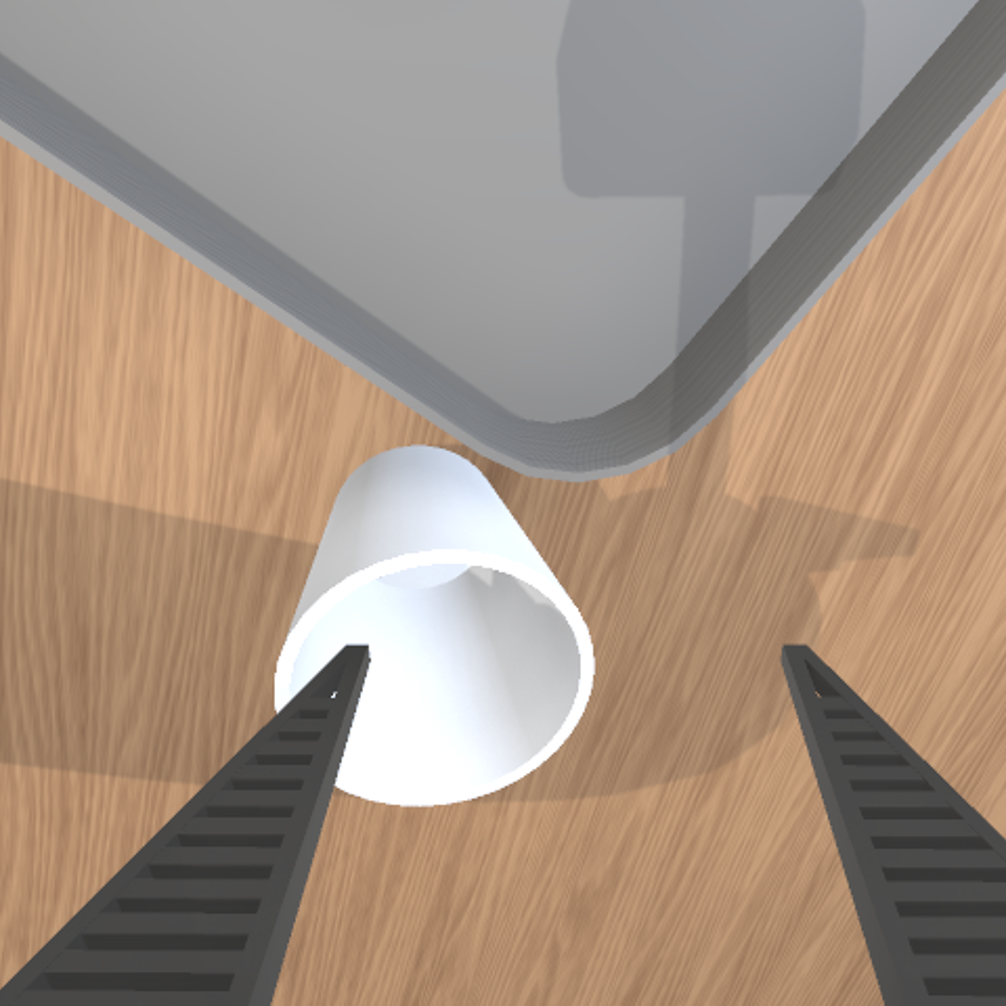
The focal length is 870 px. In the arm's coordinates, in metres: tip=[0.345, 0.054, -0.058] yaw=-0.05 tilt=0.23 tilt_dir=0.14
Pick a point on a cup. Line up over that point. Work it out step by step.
Cup: pixel (439, 633)
Where the gripper would land: (558, 608)
Offset right in the picture ~ -0.024 m
Offset up in the picture ~ -0.034 m
Picture right, in the arm's axes = (cos(yaw), sin(yaw)) = (cos(-0.05), sin(-0.05)) = (0.999, -0.050)
Picture up, in the arm's axes = (-sin(yaw), cos(yaw)) = (0.050, 0.999)
Move = offset right * picture right + offset up * picture up = -0.024 * (0.999, -0.050) + (-0.034) * (0.050, 0.999) = (-0.026, -0.033) m
New position = tip + move = (0.345, 0.054) + (-0.026, -0.033) = (0.319, 0.021) m
Length of the move = sqrt((-0.026)**2 + (-0.033)**2) = 0.042 m
Lined up already (within 0.02 m)? 0.042 >= 0.02, so no
